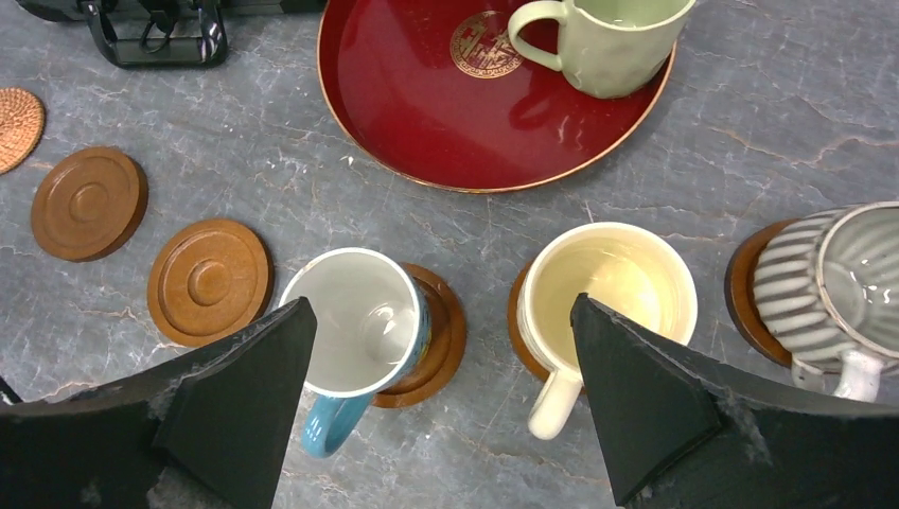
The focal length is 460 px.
Compute the distance along the gripper's forward axis from the finger tips to the blue mug at (355, 318). (Unit: millimetres) -> Approx. 84 mm.
Could you work out how far sideways the hand needs to shift to line up with the blue mug at (355, 318) (millimetres)? -> About 61 mm left.
